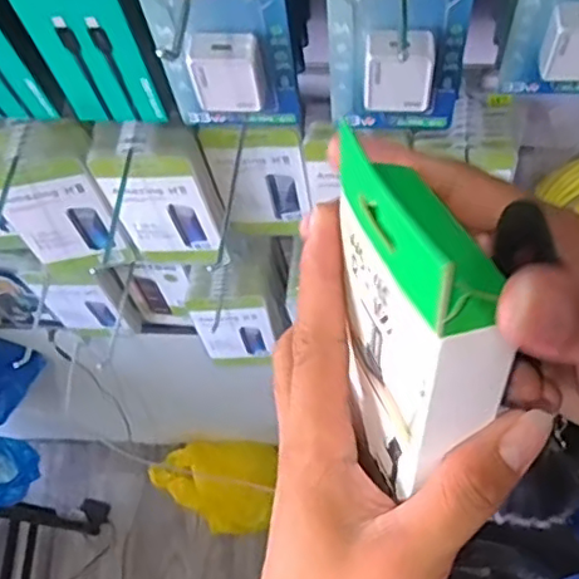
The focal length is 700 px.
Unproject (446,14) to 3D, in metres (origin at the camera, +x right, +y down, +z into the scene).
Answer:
(0.093, -0.159, 0.415)

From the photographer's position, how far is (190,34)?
1.459 feet

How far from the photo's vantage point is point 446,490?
0.212 metres

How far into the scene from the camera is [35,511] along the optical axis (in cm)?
161.8

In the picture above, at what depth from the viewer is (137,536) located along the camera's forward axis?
70.76 inches

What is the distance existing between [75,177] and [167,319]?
331 mm

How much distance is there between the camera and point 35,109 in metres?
0.569

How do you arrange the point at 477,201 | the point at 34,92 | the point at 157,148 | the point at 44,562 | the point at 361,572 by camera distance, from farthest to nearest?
the point at 44,562 > the point at 157,148 > the point at 34,92 > the point at 477,201 > the point at 361,572

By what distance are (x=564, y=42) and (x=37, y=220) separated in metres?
0.484

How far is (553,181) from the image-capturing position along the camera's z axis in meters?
0.672

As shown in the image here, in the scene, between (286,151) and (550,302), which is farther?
(286,151)

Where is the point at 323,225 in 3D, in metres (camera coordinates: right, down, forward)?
(0.013, -0.022, 0.254)

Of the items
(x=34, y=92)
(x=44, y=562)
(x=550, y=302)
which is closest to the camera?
(x=550, y=302)

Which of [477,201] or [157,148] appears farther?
[157,148]

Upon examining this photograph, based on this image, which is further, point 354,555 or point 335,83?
point 335,83

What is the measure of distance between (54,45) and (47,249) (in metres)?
0.261

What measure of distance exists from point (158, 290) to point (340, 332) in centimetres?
65.0

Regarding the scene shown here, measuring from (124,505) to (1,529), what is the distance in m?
0.332

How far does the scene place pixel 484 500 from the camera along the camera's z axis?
0.207 m

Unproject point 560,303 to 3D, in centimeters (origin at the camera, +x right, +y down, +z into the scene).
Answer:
(7.1, 0.4, 17.5)

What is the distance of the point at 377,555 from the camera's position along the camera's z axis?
0.217 meters

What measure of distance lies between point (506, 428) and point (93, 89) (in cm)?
42.9

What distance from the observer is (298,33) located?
0.528 metres
